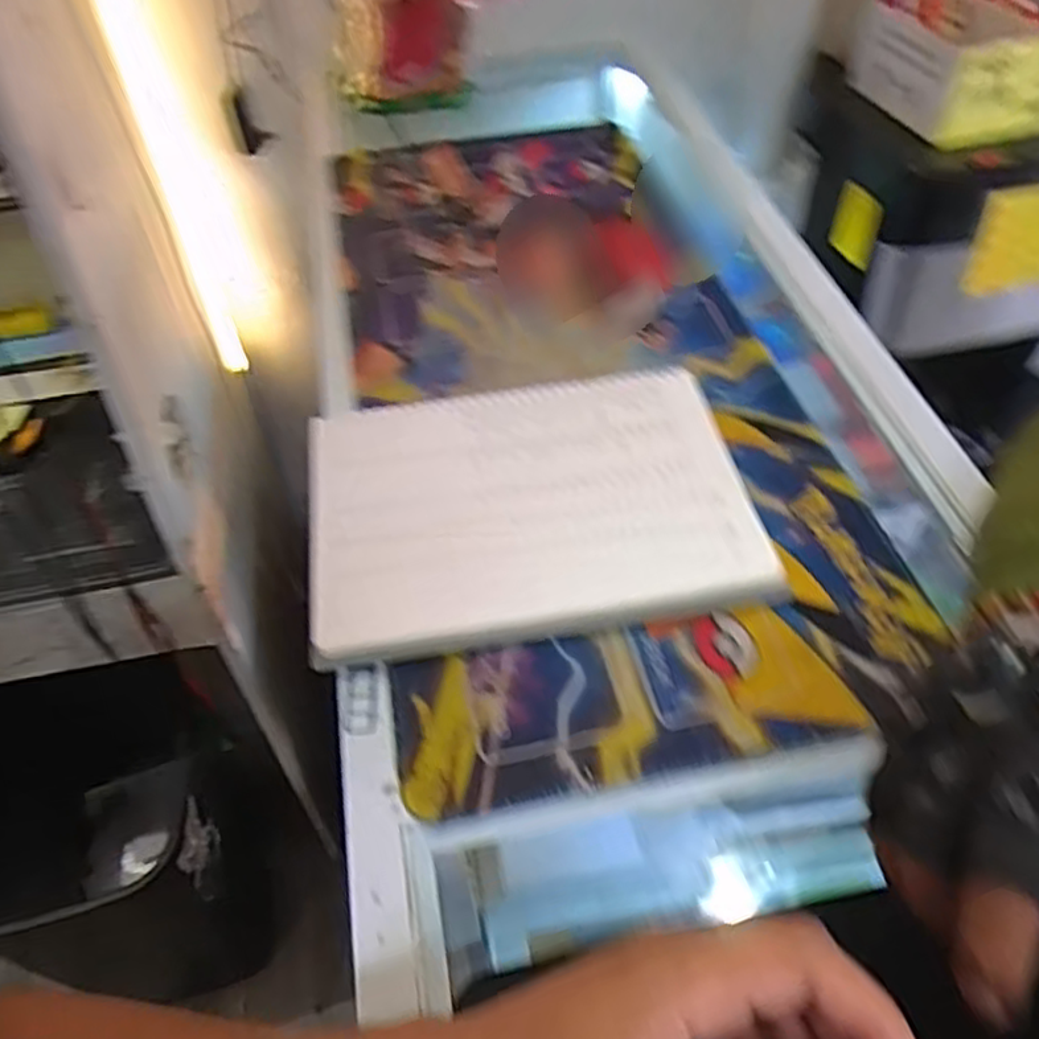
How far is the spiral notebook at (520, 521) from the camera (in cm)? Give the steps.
Edges: (308, 545), (744, 483)
True size ≈ 27.0 cm
Size in pixels = sqrt((744 - 308)^2 + (545 - 483)^2) = 440 px
Focal length ≈ 850 px
Depth = focal length * true size / size in pixels = 850 * 27.0 / 440 = 52.2 cm
